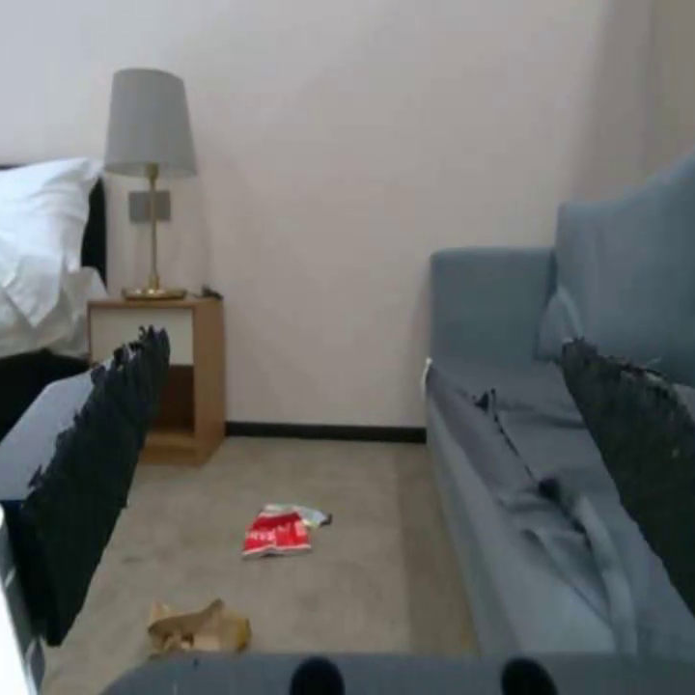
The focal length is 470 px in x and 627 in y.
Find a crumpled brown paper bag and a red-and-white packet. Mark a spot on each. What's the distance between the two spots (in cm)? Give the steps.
Crumpled brown paper bag: pixel (197, 627), depth: about 84.0 cm
Red-and-white packet: pixel (276, 532), depth: about 119.5 cm
Gap across the image: about 11.0 cm
Depth gap = 119.5 - 84.0 = 35.5 cm
Straight-line distance = sqrt(gap across the image^2 + depth gap^2) = sqrt(11.0^2 + 35.5^2) = 37.2 cm
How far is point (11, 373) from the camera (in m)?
1.414
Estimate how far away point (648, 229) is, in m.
1.205
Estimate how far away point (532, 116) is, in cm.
176.5
